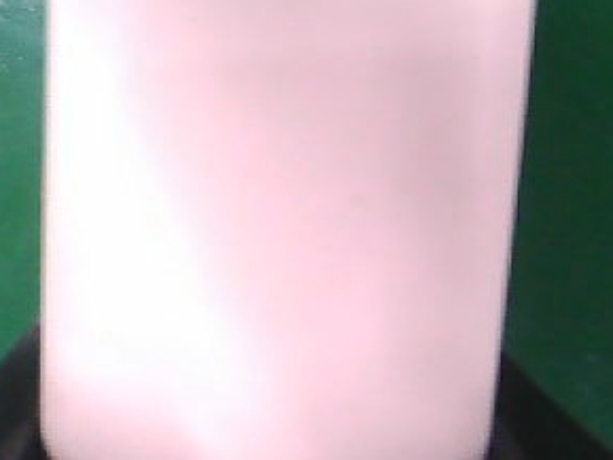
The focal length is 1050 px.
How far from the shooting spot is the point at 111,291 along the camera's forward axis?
0.300 feet

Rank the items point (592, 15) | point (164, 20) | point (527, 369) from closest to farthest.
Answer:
point (164, 20) < point (592, 15) < point (527, 369)

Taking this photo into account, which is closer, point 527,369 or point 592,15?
point 592,15

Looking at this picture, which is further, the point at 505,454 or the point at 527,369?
the point at 527,369

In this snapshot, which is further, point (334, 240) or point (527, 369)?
point (527, 369)

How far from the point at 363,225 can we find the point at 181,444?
0.025 m

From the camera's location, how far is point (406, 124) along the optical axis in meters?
0.087

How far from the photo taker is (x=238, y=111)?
0.278 feet

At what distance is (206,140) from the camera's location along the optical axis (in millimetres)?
85

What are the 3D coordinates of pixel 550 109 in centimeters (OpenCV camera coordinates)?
(4.6, -2.3, 20.2)

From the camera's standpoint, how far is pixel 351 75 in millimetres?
85

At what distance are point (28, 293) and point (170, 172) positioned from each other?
142mm

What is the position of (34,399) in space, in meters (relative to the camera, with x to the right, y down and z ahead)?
(-0.026, 0.016, 0.102)

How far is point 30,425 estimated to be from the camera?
99mm

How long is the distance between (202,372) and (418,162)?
1.01 inches

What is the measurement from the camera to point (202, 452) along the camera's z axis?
0.306 feet

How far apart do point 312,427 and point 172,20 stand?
37 mm

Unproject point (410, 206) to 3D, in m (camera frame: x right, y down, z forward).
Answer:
(0.009, -0.002, 0.089)

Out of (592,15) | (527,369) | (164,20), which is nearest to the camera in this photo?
(164,20)

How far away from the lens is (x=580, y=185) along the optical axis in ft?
0.678

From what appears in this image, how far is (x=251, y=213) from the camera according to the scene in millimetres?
87
